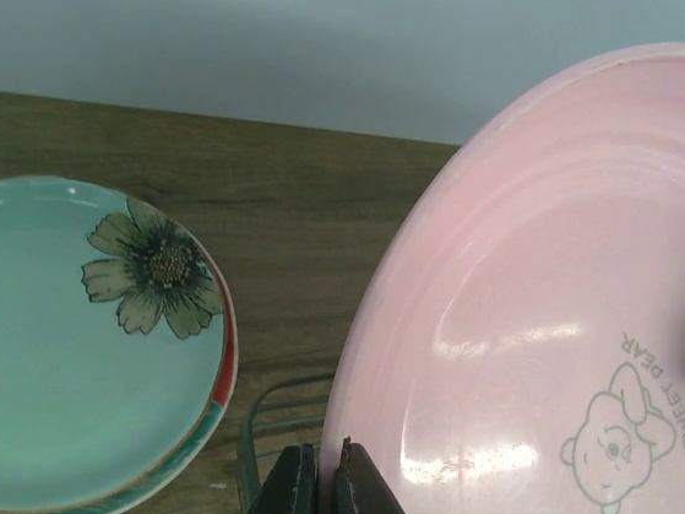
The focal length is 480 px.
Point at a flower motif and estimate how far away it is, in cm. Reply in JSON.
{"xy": [159, 275], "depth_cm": 31.9}
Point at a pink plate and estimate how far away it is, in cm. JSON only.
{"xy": [521, 395], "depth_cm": 12.5}
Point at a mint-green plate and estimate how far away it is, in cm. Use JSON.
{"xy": [80, 342], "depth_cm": 28.5}
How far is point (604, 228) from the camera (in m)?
0.13
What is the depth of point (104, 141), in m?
0.37
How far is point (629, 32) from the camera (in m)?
0.44
